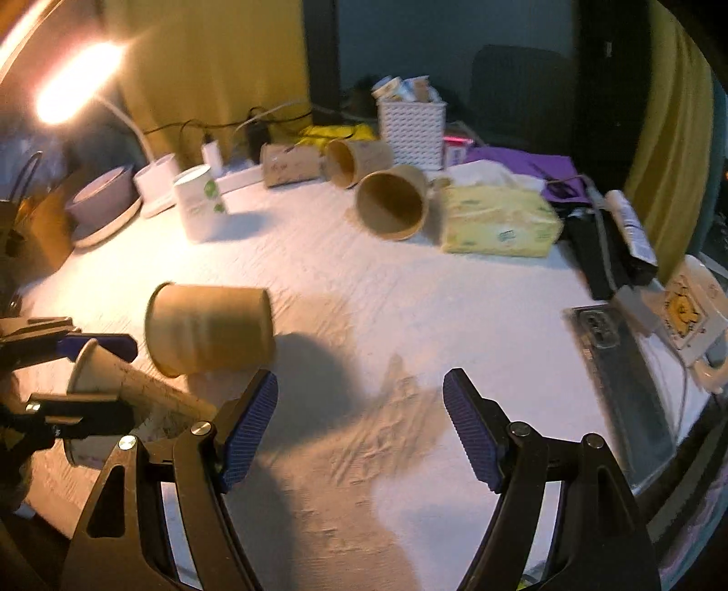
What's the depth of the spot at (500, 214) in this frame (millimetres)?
226 millimetres
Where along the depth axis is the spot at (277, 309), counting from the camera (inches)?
8.9 inches
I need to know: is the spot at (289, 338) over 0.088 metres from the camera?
yes
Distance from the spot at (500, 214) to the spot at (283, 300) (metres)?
0.209 metres
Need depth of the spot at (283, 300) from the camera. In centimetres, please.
23.3 centimetres
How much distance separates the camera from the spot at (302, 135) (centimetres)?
39.7 centimetres
